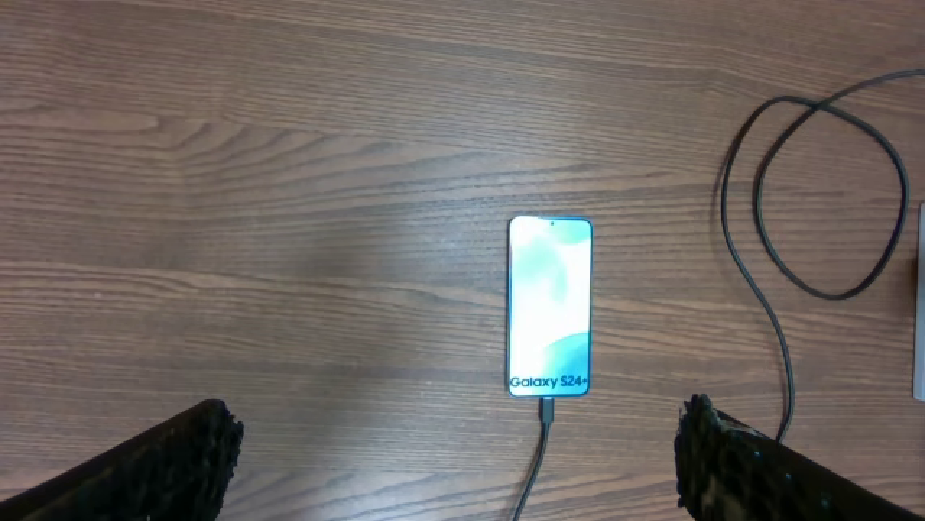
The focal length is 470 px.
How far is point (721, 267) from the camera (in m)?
0.448
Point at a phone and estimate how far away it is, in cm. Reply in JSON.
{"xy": [551, 240], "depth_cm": 41.5}
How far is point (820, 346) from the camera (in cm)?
46.4
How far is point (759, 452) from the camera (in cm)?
7.3
